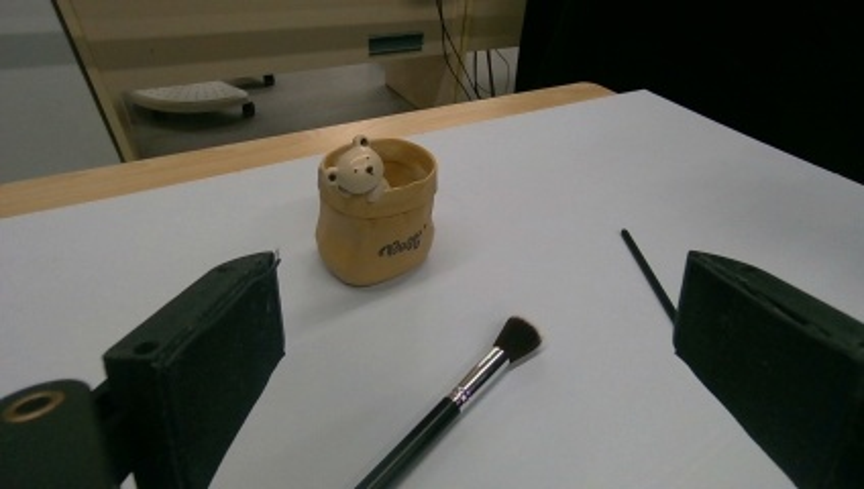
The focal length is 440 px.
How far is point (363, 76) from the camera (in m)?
2.320
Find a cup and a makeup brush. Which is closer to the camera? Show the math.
Cup: at (375, 212), depth ≈ 27.3 cm
Makeup brush: at (455, 400), depth ≈ 24.0 cm
Compare the depths: 24.0 < 27.3
Closer to the camera: makeup brush
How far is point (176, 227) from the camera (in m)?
0.344
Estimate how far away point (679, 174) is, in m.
0.479
